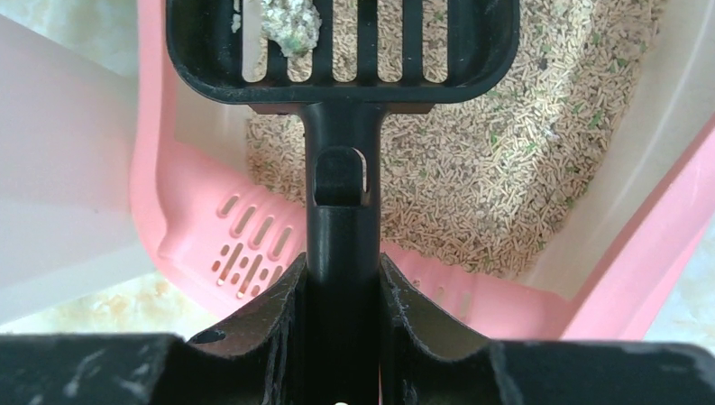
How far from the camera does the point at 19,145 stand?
0.554ft

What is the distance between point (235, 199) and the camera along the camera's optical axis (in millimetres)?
214

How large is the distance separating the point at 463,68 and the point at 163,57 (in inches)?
5.67

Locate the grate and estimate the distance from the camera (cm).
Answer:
[248, 247], 20.6 cm

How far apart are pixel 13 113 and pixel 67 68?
0.191ft

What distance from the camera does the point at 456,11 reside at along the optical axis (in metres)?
0.126

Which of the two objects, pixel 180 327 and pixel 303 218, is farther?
pixel 180 327

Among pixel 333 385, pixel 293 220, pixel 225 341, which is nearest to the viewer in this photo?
pixel 225 341

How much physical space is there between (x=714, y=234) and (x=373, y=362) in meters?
0.239

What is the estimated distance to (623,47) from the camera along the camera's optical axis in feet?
0.746

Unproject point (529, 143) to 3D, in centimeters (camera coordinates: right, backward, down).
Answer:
(10.5, -23.9, -3.6)

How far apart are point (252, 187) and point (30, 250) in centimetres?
10.7

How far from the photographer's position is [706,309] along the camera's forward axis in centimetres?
23.0

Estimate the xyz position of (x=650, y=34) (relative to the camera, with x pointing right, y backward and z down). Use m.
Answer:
(0.170, -0.225, -0.097)

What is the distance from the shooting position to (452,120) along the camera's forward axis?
0.249 m

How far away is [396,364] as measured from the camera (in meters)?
0.083

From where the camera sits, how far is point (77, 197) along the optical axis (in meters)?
0.197

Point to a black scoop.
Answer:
[339, 44]

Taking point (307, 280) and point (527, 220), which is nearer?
point (307, 280)

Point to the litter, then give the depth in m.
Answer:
(479, 189), 0.246 m
